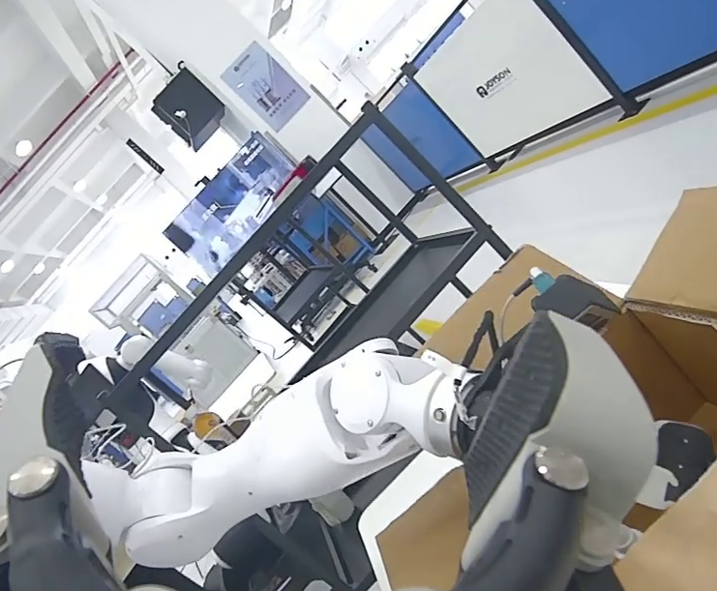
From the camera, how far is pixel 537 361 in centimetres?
9.4

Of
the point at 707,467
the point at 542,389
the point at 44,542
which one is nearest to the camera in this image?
the point at 44,542

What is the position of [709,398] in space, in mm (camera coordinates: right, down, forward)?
(367, 109, 509)

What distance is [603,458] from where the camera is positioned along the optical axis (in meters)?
0.081

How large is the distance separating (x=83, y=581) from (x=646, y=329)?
546 millimetres

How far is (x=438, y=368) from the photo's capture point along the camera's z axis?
411 mm

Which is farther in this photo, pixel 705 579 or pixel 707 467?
pixel 707 467

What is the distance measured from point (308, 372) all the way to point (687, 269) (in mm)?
915

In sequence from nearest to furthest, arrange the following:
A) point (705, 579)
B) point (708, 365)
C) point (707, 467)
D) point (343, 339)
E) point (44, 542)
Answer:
1. point (44, 542)
2. point (705, 579)
3. point (707, 467)
4. point (708, 365)
5. point (343, 339)

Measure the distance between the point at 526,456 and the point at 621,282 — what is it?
1945mm

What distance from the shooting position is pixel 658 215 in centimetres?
192.6

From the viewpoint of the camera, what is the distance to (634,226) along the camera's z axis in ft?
6.520

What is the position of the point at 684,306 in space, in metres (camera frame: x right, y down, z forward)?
(0.278, 0.011, 0.416)

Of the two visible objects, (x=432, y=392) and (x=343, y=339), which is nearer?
(x=432, y=392)

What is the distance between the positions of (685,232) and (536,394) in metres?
0.461

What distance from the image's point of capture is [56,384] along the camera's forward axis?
3.75 inches

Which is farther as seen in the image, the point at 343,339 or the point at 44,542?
the point at 343,339

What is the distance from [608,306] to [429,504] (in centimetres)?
25.8

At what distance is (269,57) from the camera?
13.656 feet

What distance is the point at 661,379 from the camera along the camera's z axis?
50.5cm

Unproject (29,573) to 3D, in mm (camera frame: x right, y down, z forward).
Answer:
(-46, 40, 61)

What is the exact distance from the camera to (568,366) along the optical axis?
0.283 feet

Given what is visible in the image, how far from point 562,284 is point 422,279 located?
0.718 meters
